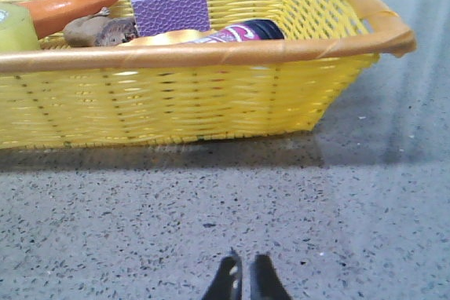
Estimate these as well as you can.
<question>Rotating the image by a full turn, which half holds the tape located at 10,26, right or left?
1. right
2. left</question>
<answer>2</answer>
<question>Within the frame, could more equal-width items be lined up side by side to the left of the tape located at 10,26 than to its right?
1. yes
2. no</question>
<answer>2</answer>
